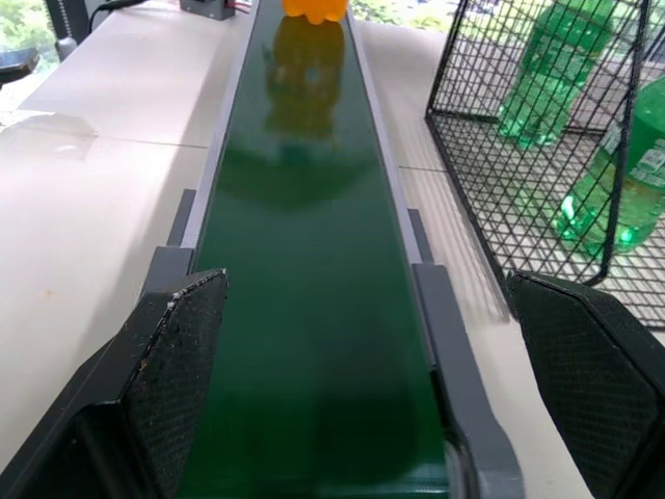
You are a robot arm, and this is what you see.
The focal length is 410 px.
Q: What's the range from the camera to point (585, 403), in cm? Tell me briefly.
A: Approximately 7.1 cm.
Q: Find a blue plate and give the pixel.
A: No blue plate in view, so I can't say.
